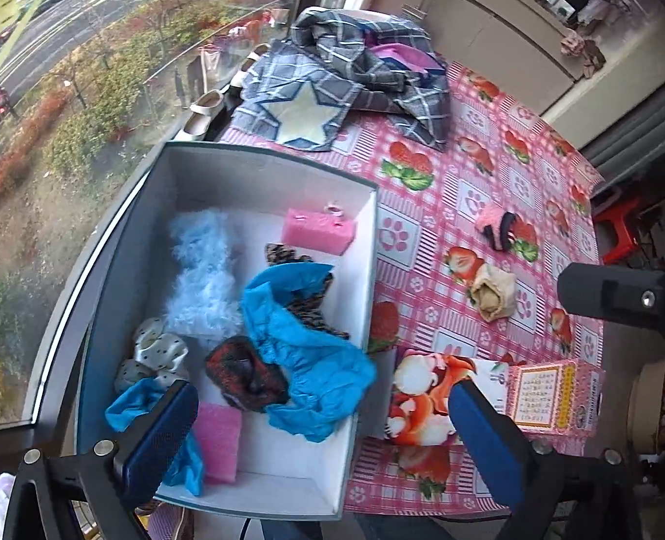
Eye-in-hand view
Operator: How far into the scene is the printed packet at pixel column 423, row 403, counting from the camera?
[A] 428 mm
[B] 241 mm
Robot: [B]
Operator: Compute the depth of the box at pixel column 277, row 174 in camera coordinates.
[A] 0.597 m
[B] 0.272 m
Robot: [B]
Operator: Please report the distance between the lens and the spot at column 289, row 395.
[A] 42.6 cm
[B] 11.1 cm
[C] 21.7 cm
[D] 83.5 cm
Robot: [C]
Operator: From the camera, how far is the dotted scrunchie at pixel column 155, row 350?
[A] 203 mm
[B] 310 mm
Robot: [A]
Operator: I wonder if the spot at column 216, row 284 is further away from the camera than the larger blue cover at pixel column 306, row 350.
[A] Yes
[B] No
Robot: [A]
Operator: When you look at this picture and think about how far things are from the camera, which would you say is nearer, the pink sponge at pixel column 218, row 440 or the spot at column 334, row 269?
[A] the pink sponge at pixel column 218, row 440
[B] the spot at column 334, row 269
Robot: [A]
